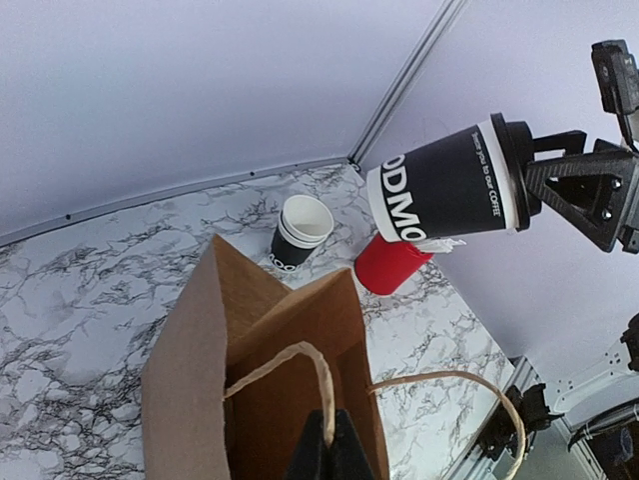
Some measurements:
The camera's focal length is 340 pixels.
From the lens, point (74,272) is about 0.432 m away.
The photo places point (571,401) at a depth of 0.434 m.
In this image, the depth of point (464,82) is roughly 0.680 m.
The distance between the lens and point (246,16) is 0.427 m.
